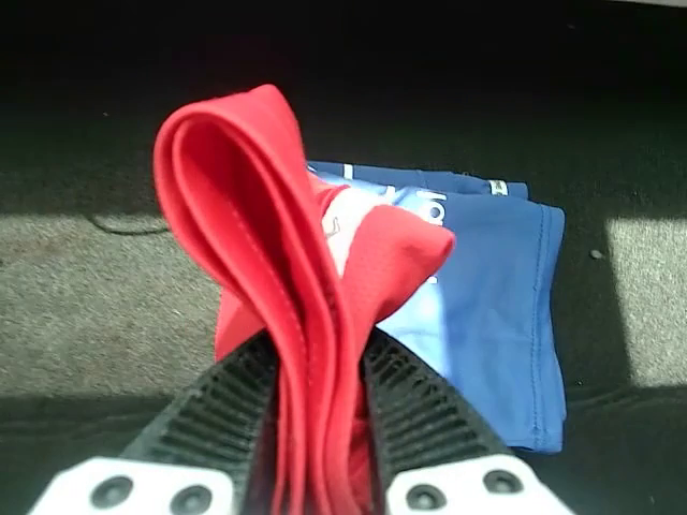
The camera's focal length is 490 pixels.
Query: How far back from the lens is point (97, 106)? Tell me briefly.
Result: Looks like 12.5 inches.
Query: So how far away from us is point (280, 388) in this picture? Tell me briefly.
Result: About 4.1 inches from the camera.
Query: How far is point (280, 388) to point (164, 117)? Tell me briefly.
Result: Just about 10.4 inches.
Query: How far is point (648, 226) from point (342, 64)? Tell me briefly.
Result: Just about 9.7 inches.
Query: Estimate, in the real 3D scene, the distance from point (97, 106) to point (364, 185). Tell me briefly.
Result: About 7.1 inches.
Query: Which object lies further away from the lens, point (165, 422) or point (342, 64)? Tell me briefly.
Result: Point (342, 64).
